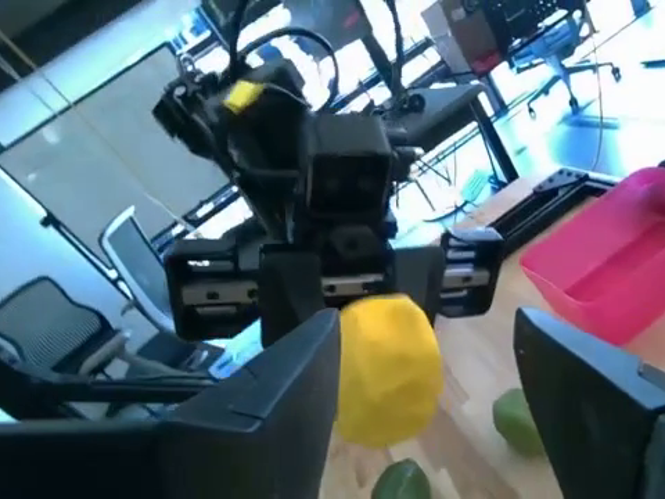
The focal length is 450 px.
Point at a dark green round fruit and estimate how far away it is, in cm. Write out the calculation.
Pixel: (513, 417)
Endpoints: (503, 394), (526, 456)
Size in pixels = sqrt((526 - 503)**2 + (456 - 394)**2) = 66 px
Actual size ~ 5.3 cm
Distance = focal length * actual size / size in pixels = 450 * 5.3 / 66 = 36.1 cm
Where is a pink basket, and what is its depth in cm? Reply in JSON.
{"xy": [621, 264], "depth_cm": 49.3}
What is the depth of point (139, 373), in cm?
181.2
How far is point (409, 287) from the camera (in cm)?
22.9
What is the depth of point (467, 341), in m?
0.54
